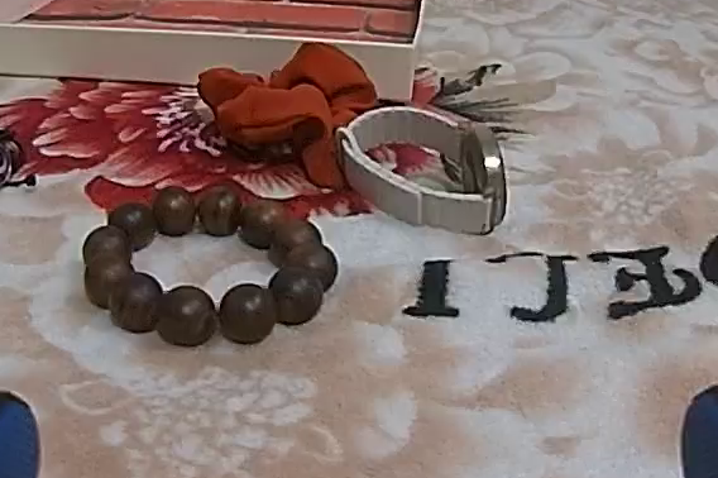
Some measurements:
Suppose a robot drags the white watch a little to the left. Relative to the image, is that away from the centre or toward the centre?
Toward the centre
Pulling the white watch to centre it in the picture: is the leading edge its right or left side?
Left
